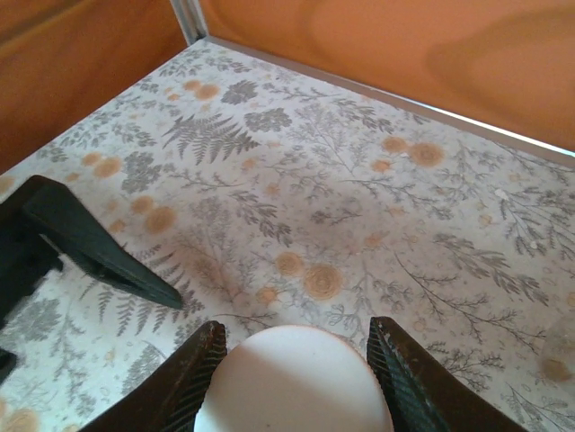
Depth ordering question: the cap at 292,382 in front of point 49,223 relative to the camera?
yes
With point 27,355 as zero, what's the depth of point 30,41? Give it in cm.
19 cm
From the viewpoint of this shot, is point 12,130 under 30 cm away?
no
Distance of the cap at 292,382 relative to point 536,323? Give it in cm.
30 cm
